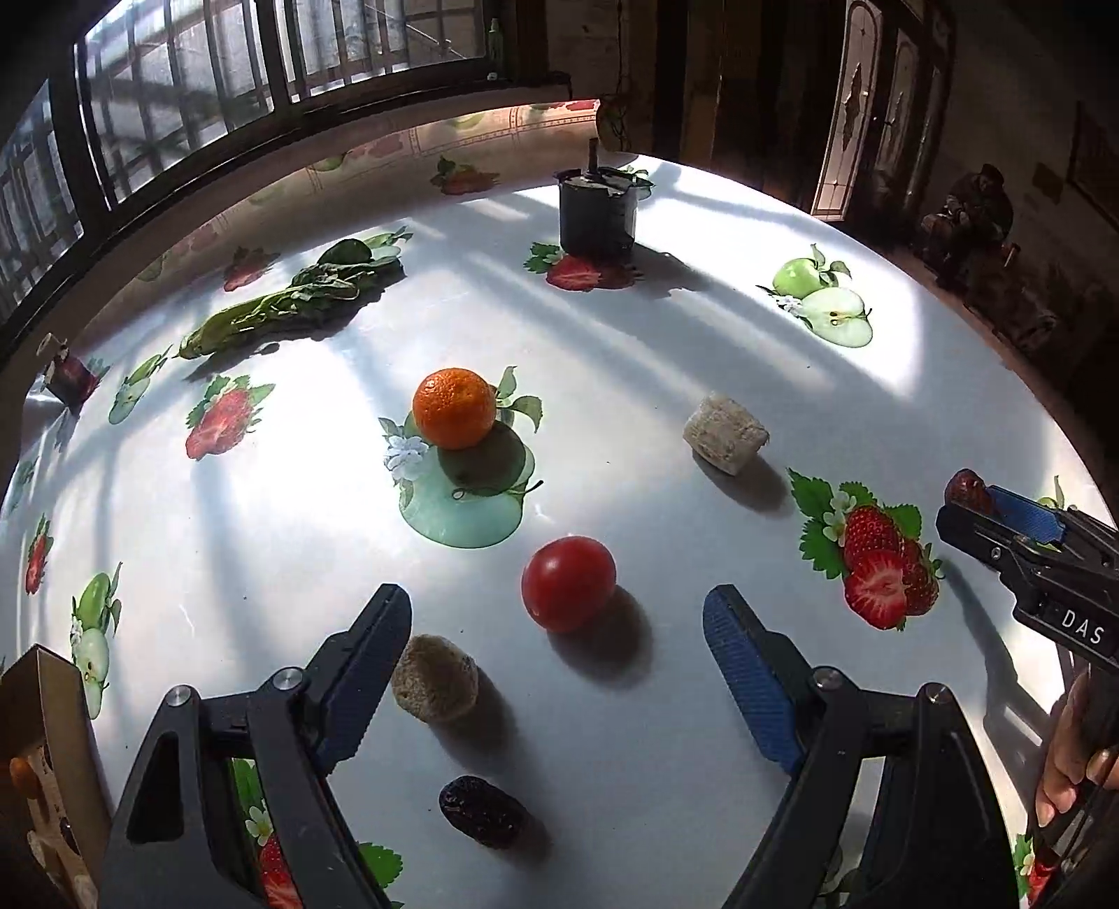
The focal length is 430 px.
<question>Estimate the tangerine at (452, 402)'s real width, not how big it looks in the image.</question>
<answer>0.035 m</answer>
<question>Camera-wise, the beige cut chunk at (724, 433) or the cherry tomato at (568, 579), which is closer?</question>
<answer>The cherry tomato</answer>
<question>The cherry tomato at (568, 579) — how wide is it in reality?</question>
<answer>0.031 m</answer>
